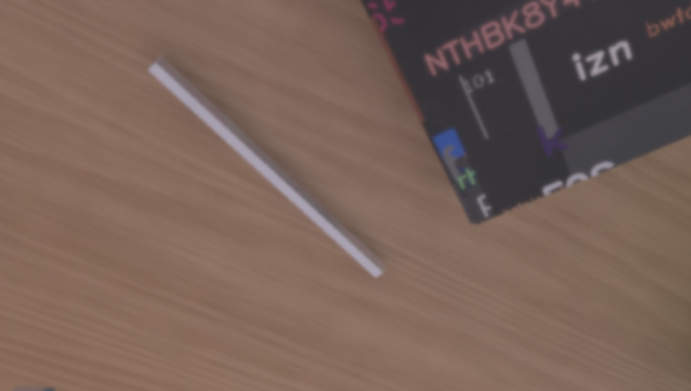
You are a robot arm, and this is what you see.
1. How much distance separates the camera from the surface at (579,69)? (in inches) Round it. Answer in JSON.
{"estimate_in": 5}
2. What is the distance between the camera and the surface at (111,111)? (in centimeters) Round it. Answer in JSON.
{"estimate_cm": 14}
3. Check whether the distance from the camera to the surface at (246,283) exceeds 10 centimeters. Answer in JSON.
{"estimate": true}
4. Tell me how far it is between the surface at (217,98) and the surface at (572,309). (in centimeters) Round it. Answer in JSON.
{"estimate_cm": 11}
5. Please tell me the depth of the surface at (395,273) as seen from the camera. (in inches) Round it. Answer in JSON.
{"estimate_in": 6}
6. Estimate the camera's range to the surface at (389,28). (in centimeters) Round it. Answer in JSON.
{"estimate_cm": 11}
